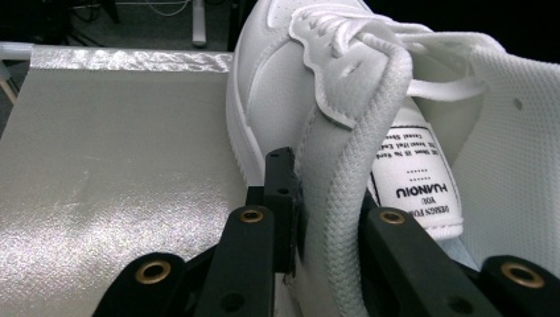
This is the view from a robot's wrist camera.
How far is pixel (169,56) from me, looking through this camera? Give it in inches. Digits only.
8.7

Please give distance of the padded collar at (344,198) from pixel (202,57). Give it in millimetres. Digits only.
197

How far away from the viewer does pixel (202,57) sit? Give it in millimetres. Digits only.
227

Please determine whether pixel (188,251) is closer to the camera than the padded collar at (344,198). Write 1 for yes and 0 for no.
0

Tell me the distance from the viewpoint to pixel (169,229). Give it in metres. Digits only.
0.146

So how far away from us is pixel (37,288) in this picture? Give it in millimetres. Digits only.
120

